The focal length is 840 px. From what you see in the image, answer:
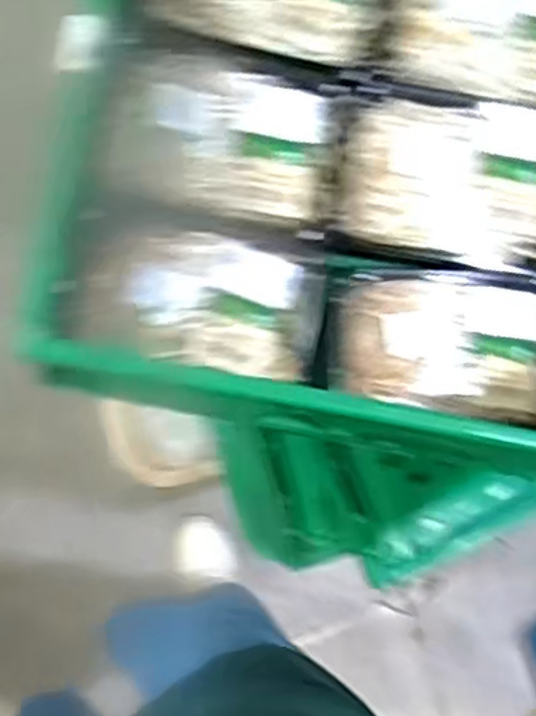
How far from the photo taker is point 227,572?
51.69 inches

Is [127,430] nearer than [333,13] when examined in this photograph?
No

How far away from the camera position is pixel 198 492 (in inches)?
51.01

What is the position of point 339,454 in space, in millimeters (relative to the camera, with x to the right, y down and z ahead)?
(61, 83, 720)

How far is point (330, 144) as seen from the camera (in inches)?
26.23

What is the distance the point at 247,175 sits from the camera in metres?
0.653

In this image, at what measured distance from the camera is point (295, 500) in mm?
741

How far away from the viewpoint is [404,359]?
65.9 centimetres

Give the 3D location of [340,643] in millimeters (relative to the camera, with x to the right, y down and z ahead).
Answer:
(123, 478, 1366)

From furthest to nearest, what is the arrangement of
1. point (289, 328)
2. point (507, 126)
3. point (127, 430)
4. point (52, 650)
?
point (52, 650), point (127, 430), point (507, 126), point (289, 328)

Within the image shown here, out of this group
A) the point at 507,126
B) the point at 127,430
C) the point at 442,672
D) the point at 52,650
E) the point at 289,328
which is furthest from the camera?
the point at 442,672

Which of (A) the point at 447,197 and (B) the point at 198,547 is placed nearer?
(A) the point at 447,197

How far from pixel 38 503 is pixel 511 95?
93.3cm

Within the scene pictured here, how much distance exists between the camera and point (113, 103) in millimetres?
619

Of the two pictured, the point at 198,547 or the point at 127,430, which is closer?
the point at 127,430

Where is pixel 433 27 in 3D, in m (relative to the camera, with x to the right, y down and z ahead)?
(0.124, -0.247, 0.698)

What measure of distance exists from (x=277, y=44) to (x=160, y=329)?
0.249 m

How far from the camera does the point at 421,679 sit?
1400mm

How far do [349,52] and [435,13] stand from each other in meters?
0.075

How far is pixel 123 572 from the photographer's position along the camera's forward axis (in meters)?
1.285

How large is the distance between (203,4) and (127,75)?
0.349ft

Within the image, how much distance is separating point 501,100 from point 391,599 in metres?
0.944

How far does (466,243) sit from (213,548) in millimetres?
766
